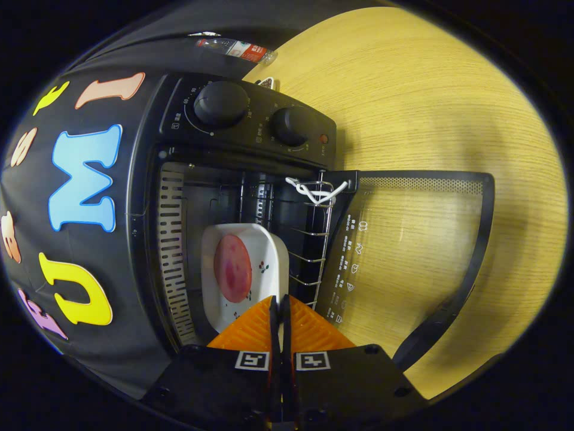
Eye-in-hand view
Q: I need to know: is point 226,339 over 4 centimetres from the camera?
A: Yes
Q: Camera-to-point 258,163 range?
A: 13.6 centimetres
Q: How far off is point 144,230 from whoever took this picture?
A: 9.6 centimetres
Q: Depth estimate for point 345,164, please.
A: 19.6 centimetres
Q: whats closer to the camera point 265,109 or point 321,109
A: Point 265,109
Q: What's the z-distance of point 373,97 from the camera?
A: 15.9 centimetres
